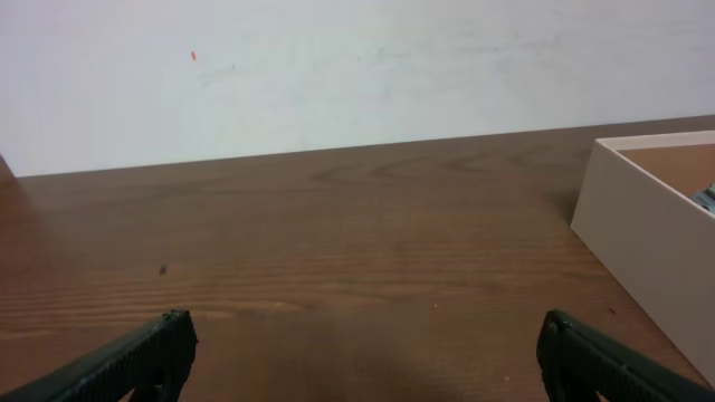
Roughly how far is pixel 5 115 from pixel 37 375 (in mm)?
482

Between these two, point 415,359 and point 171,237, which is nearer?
point 415,359

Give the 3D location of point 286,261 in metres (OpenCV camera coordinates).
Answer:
(-0.077, 0.062, 0.376)

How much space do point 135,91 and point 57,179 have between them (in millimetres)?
210

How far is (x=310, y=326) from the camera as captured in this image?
303 mm

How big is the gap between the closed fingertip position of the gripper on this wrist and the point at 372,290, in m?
0.243

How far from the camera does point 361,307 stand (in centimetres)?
31.7

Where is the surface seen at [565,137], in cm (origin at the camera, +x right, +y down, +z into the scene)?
(33.4, -10.4, 58.7)

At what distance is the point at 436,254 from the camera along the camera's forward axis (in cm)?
36.9

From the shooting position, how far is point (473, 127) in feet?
1.998

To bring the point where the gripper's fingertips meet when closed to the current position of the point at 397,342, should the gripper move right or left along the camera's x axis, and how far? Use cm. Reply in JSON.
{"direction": "right", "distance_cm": 3.0}

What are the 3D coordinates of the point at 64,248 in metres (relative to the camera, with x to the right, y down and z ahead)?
(-0.349, 0.055, 0.423)

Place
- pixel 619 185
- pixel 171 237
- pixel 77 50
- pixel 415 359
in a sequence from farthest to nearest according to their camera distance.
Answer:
pixel 77 50
pixel 171 237
pixel 619 185
pixel 415 359

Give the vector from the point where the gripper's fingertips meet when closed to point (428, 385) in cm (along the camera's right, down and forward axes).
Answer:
(4.8, 9.5, 15.7)

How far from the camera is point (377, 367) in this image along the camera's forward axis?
0.267 meters

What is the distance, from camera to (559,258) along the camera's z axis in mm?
351

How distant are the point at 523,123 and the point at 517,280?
1.222ft

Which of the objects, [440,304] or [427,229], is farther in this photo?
[427,229]

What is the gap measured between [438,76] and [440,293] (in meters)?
0.367

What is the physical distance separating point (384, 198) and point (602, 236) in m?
0.238

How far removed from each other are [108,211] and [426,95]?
0.490 meters

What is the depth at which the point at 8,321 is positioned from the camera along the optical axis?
0.331 m

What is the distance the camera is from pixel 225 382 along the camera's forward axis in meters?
0.265

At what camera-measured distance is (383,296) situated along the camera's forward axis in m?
0.325

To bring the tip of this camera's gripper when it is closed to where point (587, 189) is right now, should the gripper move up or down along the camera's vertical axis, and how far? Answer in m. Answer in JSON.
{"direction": "up", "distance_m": 0.046}

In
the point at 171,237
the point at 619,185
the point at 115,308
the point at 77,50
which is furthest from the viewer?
the point at 77,50

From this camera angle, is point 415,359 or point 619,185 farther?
point 619,185
